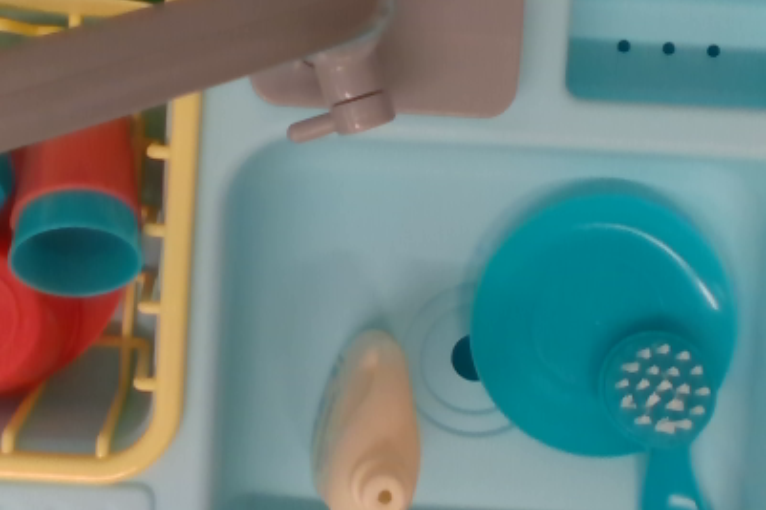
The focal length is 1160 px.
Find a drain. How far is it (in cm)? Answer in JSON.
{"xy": [449, 396], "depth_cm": 44.9}
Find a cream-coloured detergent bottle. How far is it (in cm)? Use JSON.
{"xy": [365, 446], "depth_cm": 36.2}
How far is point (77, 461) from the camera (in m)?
0.378
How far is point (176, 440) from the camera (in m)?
0.383
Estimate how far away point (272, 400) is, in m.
0.445
